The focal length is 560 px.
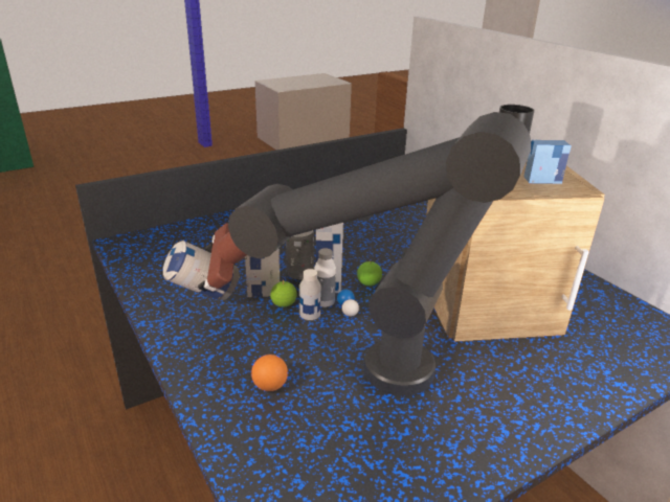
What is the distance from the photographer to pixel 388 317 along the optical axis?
38.29 inches

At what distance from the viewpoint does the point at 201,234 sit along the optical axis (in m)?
1.571

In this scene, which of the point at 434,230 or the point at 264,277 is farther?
the point at 264,277

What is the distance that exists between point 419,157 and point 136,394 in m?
1.400

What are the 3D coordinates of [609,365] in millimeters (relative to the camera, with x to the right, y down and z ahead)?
(559, 233, 1130)

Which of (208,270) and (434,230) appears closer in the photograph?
(434,230)

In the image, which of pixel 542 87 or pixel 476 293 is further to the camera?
pixel 542 87

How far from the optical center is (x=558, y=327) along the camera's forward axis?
1198 mm

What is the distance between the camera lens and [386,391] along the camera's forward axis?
1038 mm

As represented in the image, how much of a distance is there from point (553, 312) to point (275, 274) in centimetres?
61.3

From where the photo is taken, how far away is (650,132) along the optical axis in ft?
4.028

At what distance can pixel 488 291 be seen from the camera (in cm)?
112.5

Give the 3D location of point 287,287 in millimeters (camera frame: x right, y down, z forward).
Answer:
(-108, 82, 1254)

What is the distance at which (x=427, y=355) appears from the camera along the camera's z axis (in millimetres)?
1091

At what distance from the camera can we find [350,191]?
909 mm

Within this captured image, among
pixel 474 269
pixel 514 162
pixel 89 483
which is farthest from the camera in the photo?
pixel 89 483

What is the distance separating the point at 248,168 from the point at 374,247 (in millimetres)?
467

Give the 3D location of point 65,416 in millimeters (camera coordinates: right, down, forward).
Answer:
(-876, 539, 1805)

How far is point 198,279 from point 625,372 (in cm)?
88.6

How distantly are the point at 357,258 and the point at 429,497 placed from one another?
0.724m

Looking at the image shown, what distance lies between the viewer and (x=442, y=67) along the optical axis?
173.0 cm

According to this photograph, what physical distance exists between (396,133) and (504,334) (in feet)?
3.149

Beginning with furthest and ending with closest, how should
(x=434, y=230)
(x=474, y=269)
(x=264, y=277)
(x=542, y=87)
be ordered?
(x=542, y=87)
(x=264, y=277)
(x=474, y=269)
(x=434, y=230)
